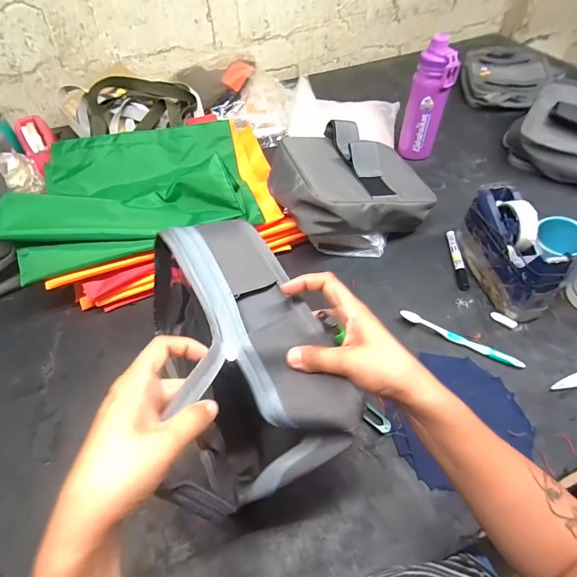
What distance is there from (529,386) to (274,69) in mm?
1120

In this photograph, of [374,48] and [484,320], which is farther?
[374,48]

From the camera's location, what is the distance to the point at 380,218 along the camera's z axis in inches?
23.18

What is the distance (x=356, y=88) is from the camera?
42.04 inches

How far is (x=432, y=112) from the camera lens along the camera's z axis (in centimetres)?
72.0

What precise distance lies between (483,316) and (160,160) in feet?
2.26

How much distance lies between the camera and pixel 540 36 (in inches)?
51.46

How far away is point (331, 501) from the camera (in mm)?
404

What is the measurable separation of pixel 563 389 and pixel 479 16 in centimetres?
140.0

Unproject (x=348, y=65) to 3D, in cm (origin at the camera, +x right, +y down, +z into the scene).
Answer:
(20.8, -76.4, 117.7)

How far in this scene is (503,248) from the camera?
0.53 metres

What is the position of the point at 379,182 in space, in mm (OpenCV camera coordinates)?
(162, -189, 610)

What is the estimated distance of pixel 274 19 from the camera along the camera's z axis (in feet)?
3.34

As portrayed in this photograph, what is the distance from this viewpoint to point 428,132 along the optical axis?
2.466 ft

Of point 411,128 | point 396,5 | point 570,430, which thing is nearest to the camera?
point 570,430

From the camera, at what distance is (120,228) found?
21.86 inches

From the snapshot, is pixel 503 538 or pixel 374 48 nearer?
pixel 503 538

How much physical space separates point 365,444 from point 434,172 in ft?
2.01

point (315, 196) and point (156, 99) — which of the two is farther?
point (156, 99)

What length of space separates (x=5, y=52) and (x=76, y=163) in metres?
0.48

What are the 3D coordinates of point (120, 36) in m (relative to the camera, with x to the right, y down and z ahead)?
(-0.453, -0.680, 0.926)

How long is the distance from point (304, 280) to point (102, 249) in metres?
0.40

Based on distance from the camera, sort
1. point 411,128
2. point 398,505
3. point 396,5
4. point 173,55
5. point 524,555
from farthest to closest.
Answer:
point 396,5
point 173,55
point 411,128
point 398,505
point 524,555
